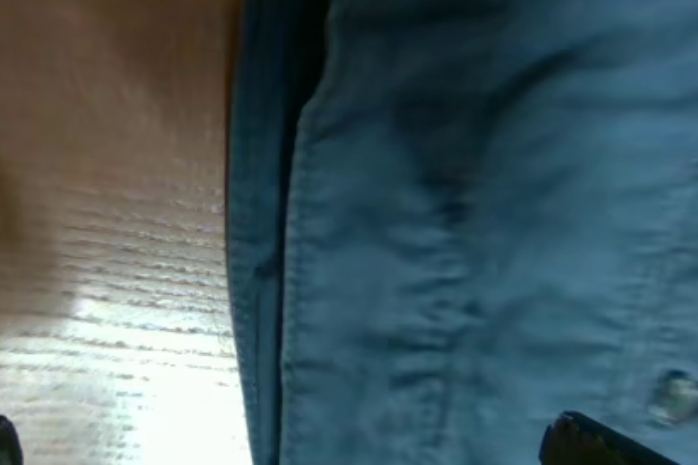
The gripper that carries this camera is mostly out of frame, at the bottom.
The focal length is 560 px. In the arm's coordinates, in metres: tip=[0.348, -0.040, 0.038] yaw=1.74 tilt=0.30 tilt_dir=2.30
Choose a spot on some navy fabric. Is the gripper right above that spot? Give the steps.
Navy fabric: pixel (526, 239)
Going straight down, the gripper lands at: (231, 326)
Error right in the image ≈ 0.080 m
Error up in the image ≈ 0.019 m
Image right, in the arm's axes = (cos(yaw), sin(yaw)) = (cos(1.74), sin(1.74)) = (-0.168, 0.986)
Image up, in the arm's axes = (-sin(yaw), cos(yaw)) = (-0.986, -0.168)
Move = error right * image right + error up * image up = 0.080 * (-0.168, 0.986) + 0.019 * (-0.986, -0.168) = (-0.032, 0.076) m
Target = tip + move = (0.348, -0.040) + (-0.032, 0.076) = (0.316, 0.036) m
Length of the move = sqrt((-0.032)^2 + 0.076^2) = 0.082 m
Lined up (within 0.02 m)? 0.082 >= 0.02, so no
